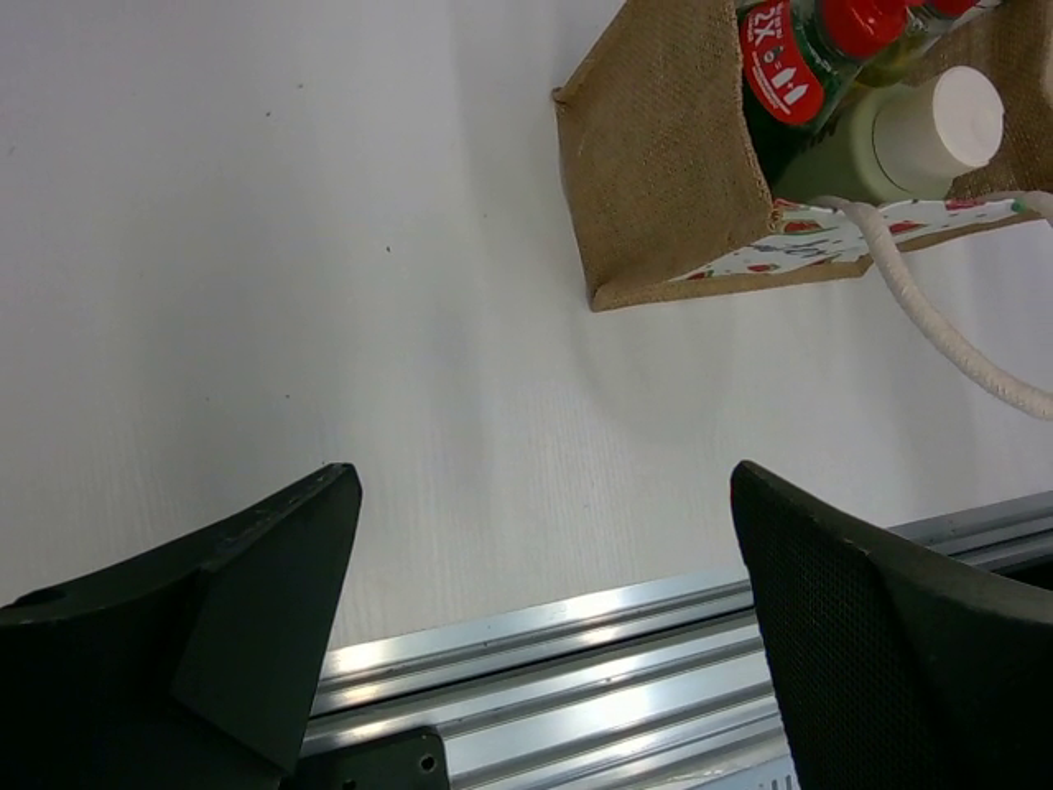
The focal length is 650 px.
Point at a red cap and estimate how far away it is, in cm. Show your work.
Location: (861, 25)
Endpoints: (828, 30), (904, 30)
Size in the image = 904 - 828 = 76 px
Actual size ≈ 2.5 cm
Depth = focal length * actual size / size in the image = 650 * 2.5 / 76 = 21.4 cm
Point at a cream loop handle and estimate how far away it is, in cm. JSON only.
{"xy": [1004, 385], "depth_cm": 24.5}
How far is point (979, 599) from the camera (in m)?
0.072
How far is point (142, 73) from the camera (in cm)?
31.8
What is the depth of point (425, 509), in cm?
35.3
